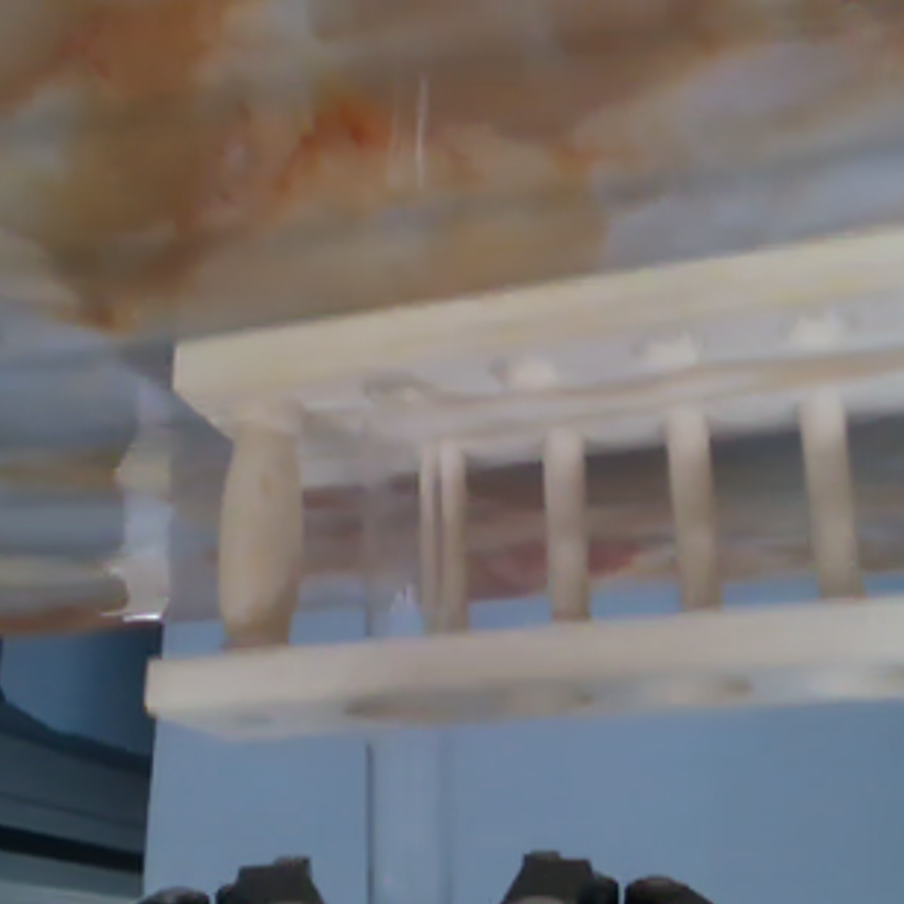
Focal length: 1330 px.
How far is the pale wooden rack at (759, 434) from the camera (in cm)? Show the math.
Physical span ≈ 8.7 cm
Edges: (746, 255), (780, 704)
Span in the image = √((780 - 746)² + (704 - 255)²) = 450 px
Depth = focal length · physical span / span in the image = 1330 · 8.7 / 450 = 25.7 cm
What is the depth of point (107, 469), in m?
0.368
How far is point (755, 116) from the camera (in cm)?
22.2
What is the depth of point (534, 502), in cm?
39.3
